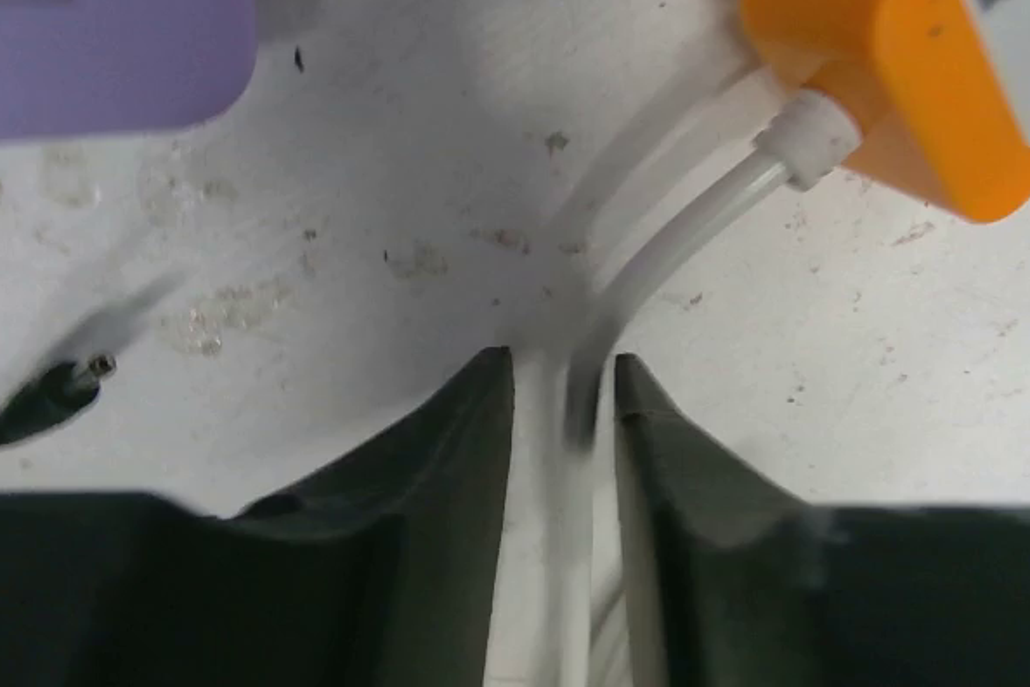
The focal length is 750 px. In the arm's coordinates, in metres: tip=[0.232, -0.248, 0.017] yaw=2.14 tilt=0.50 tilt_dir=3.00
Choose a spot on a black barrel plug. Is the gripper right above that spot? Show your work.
Black barrel plug: at (47, 392)
Going straight down, the gripper lands at: (549, 342)
Error right in the image ≈ -0.080 m
Error up in the image ≈ 0.022 m (measured parallel to the ground, though from here the point appears below the landing spot)
Image right, in the arm's axes = (cos(yaw), sin(yaw)) = (cos(2.14), sin(2.14)) = (-0.539, 0.842)
Image up, in the arm's axes = (-sin(yaw), cos(yaw)) = (-0.842, -0.539)
Move = error right × image right + error up × image up = -0.080 × (-0.539, 0.842) + 0.022 × (-0.842, -0.539) = (0.025, -0.079) m
Target = tip + move = (0.232, -0.248) + (0.025, -0.079) = (0.257, -0.327) m
Distance to move = √(0.025² + (-0.079)²) = 0.083 m
Lined up (within 0.02 m)? 0.083 ≥ 0.02, so no
